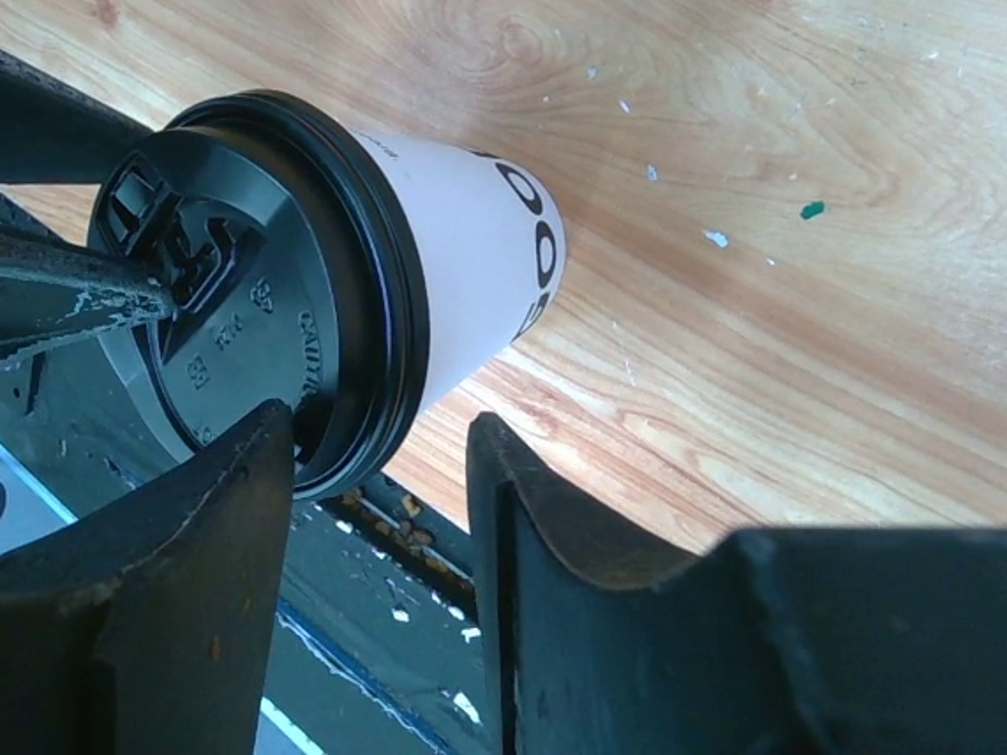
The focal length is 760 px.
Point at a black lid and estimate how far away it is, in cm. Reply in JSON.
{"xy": [247, 200], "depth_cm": 14.6}
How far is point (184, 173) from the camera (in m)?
0.153
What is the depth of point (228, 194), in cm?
14.8
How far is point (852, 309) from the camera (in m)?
0.200
